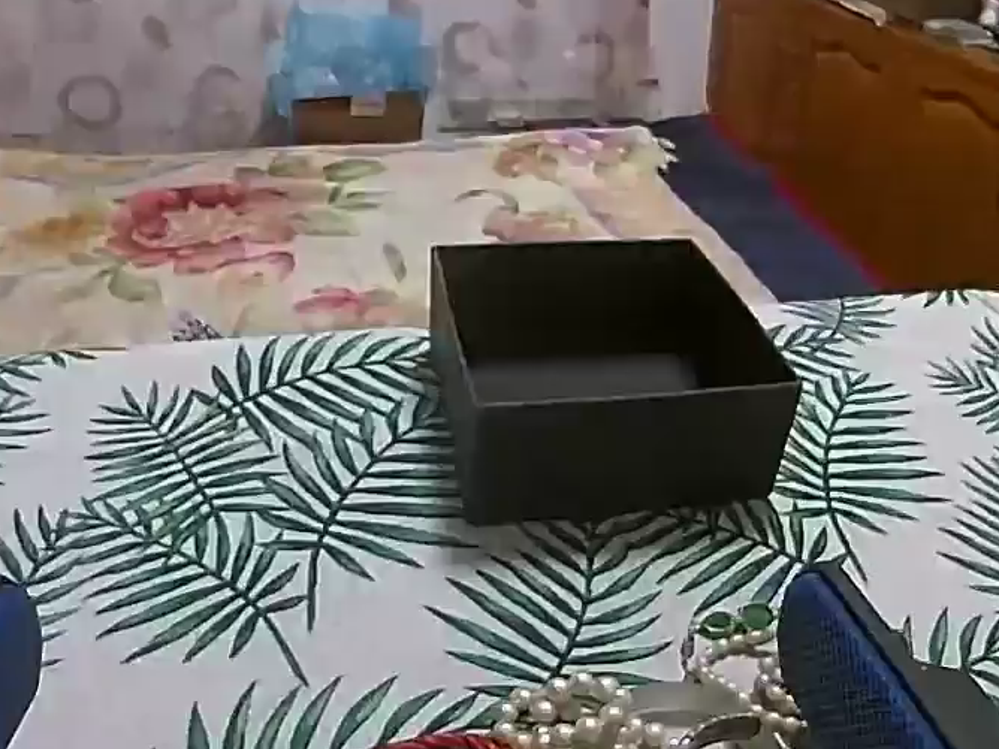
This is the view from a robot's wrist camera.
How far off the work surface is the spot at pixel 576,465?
2.9 centimetres
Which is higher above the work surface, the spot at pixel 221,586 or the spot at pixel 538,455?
the spot at pixel 538,455
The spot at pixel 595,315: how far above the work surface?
2.3 centimetres
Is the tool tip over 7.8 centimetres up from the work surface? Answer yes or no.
yes
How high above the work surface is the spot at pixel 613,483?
1.8 centimetres
